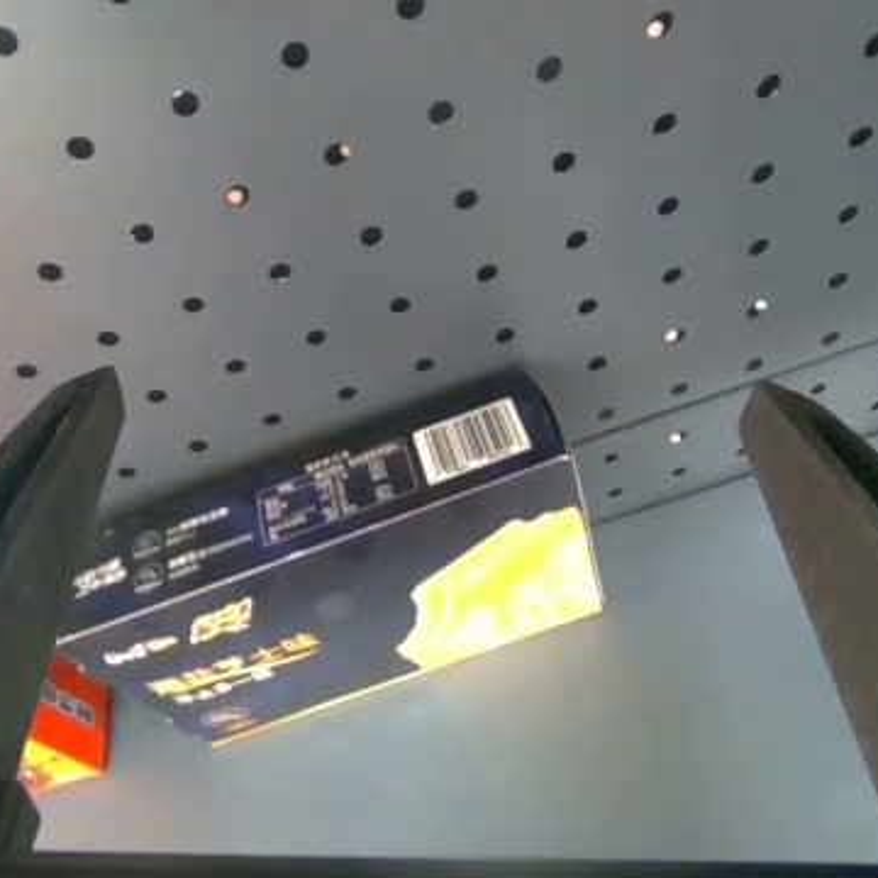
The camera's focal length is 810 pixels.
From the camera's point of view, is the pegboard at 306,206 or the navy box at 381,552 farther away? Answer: navy box
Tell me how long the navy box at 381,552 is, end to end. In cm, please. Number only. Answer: 15.6
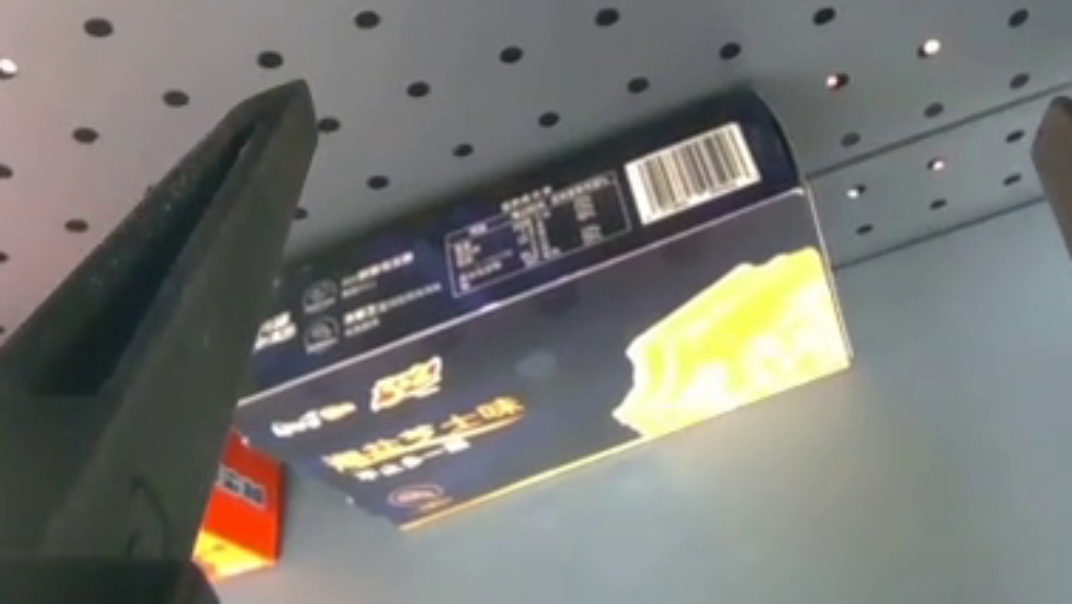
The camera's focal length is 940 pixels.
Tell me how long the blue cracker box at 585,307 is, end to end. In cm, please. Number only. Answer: 15.7
